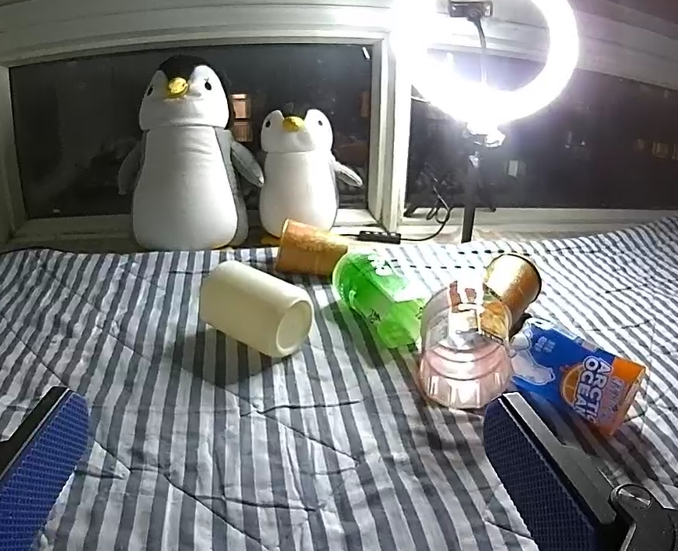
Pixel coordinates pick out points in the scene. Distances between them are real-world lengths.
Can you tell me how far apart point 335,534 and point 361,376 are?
0.601ft

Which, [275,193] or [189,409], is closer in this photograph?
[189,409]

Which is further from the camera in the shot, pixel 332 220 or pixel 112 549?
pixel 332 220

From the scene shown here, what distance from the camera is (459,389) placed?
0.403 m

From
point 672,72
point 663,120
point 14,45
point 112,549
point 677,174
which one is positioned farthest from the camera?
point 677,174

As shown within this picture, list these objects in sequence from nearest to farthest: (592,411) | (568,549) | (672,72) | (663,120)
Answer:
(568,549) → (592,411) → (672,72) → (663,120)

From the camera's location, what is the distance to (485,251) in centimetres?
73.0

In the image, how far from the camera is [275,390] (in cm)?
43.2

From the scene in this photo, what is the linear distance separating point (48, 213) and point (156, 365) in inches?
21.32

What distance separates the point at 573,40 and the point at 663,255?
1.351ft

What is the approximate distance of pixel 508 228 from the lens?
34.10 inches

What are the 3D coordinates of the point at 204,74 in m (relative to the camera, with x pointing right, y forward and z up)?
(-0.189, 0.630, 0.288)

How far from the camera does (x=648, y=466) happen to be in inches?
13.09

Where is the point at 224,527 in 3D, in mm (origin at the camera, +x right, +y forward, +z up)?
(-73, 289, -172)

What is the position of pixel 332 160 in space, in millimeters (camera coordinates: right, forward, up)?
(-9, 735, 177)

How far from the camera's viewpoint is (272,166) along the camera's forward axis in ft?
2.335

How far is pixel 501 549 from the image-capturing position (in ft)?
0.910

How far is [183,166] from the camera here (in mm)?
651

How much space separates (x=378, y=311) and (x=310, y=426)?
147 millimetres

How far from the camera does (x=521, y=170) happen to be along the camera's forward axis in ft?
2.953

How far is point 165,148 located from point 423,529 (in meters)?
0.586

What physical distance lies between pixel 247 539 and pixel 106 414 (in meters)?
0.177

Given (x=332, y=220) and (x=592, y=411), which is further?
(x=332, y=220)
